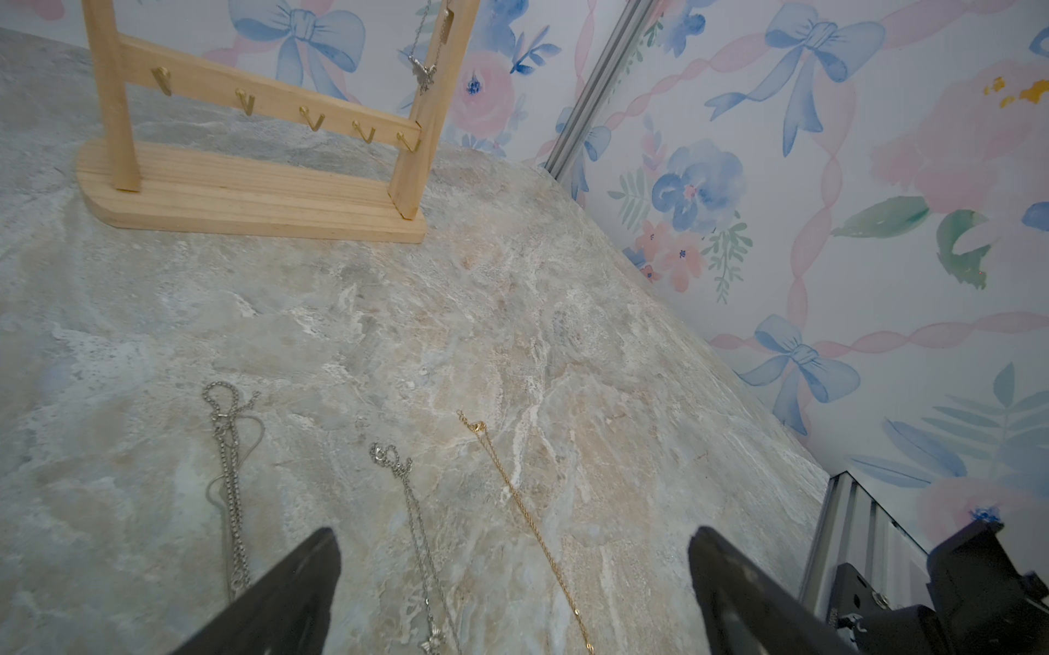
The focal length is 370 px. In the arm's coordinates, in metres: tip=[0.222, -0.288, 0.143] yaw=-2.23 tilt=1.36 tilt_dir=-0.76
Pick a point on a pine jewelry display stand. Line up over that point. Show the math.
Pine jewelry display stand: at (147, 185)
Spot straight below the gripper: (390, 653)
Gap right in the image ≈ -0.238 m
Gap up in the image ≈ 0.223 m
Image right, in the arm's axes = (cos(yaw), sin(yaw)) = (cos(-2.23), sin(-2.23)) = (-0.612, -0.790)
Image up, in the arm's axes = (-sin(yaw), cos(yaw)) = (0.790, -0.612)
Move = gap right · image right + gap up · image up = -0.238 · (-0.612, -0.790) + 0.223 · (0.790, -0.612) = (0.322, 0.052) m
Goal = tip + move = (0.222, -0.288) + (0.322, 0.052) = (0.544, -0.236) m
Length of the move = √(0.322² + 0.052²) = 0.326 m
Lined up already (within 0.02 m)? 0.326 ≥ 0.02, so no
